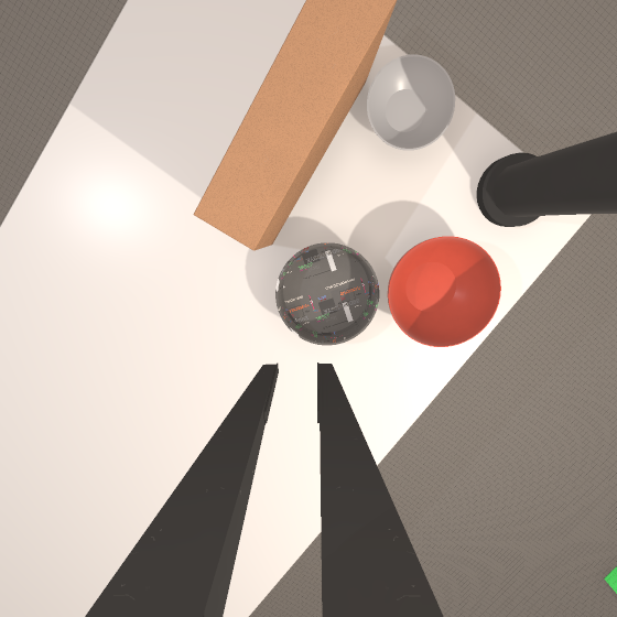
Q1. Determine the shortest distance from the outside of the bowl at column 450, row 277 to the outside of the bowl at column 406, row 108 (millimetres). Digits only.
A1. 108

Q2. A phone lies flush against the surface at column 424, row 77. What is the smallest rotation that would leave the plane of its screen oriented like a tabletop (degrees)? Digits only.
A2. 41

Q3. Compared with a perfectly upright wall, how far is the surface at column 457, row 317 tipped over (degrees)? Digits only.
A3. 43

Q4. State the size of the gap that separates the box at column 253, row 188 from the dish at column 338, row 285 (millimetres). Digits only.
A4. 29

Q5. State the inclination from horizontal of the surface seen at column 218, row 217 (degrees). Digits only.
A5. 0

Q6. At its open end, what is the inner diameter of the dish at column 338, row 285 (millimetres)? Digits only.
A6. 125

